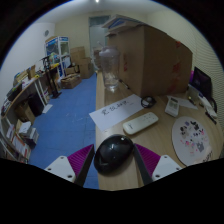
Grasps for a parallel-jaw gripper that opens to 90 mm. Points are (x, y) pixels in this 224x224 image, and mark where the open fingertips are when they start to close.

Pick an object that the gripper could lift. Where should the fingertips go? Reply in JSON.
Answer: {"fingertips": [[165, 103], [179, 110]]}

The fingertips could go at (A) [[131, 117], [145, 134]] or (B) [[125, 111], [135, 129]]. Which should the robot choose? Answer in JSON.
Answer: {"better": "A", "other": "finger_hits_object"}

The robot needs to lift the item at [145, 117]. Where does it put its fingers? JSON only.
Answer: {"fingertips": [[137, 114], [144, 136]]}

